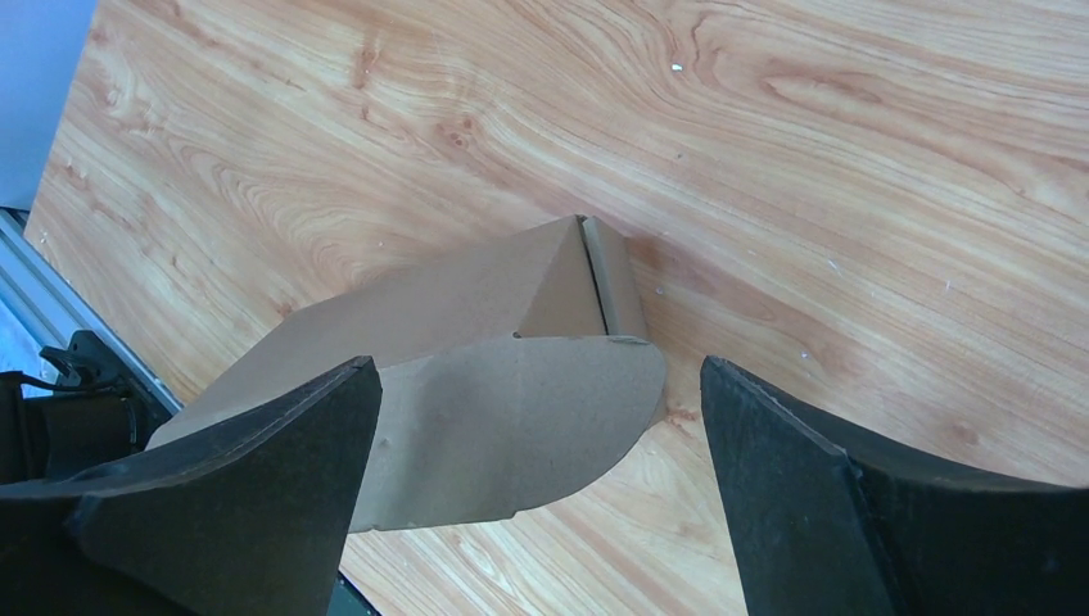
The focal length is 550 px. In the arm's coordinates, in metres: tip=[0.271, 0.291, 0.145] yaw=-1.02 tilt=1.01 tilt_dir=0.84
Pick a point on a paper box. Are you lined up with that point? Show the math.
Paper box: at (501, 330)
Spot straight below the gripper: (517, 371)
Error right in the picture ≈ -0.006 m
Error up in the picture ≈ 0.011 m
Picture right, in the arm's axes = (cos(yaw), sin(yaw)) = (cos(-1.02), sin(-1.02)) = (0.523, -0.852)
Picture up, in the arm's axes = (-sin(yaw), cos(yaw)) = (0.852, 0.523)
Move = error right × picture right + error up × picture up = -0.006 × (0.523, -0.852) + 0.011 × (0.852, 0.523) = (0.006, 0.011) m
Goal = tip + move = (0.271, 0.291) + (0.006, 0.011) = (0.277, 0.302) m
Length of the move = √(0.006² + 0.011²) = 0.013 m
Lined up (within 0.02 m)? 0.013 < 0.02, so yes
